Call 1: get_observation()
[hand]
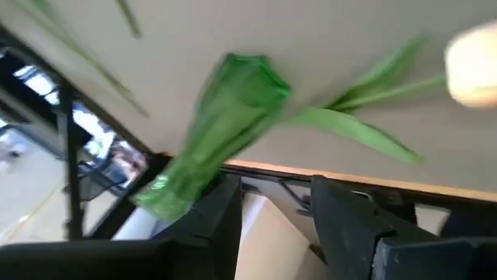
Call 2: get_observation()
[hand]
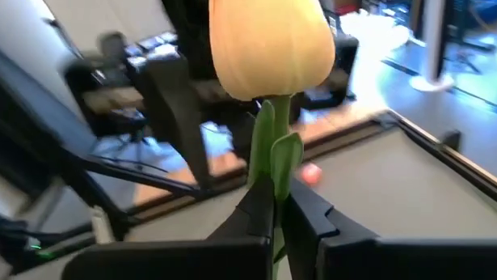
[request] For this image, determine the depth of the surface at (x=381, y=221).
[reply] around 46.7 centimetres
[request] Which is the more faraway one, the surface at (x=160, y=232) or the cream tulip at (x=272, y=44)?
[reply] the surface at (x=160, y=232)
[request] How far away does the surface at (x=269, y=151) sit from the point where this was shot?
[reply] around 9.8 centimetres
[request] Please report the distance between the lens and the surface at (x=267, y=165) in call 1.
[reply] around 34.6 centimetres
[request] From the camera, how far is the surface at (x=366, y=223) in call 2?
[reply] around 47.4 centimetres
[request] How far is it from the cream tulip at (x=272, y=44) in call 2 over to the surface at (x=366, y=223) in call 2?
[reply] around 48.2 centimetres
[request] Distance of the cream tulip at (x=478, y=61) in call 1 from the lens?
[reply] around 10.3 centimetres
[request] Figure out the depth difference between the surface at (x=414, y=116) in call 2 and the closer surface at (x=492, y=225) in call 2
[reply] around 156.4 centimetres
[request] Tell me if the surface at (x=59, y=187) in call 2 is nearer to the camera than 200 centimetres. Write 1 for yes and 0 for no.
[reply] 0
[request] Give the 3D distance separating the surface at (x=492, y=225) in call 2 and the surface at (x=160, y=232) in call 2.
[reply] around 62.7 centimetres
